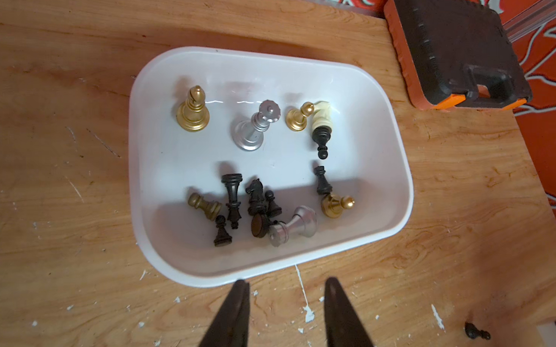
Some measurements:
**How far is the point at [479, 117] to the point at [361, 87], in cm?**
33.3 centimetres

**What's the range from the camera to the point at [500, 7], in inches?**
18.9 inches

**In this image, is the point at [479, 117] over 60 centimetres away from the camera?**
no

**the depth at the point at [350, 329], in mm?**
73 millimetres

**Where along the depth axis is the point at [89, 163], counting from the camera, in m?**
0.211 metres

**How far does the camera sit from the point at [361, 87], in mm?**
274 millimetres

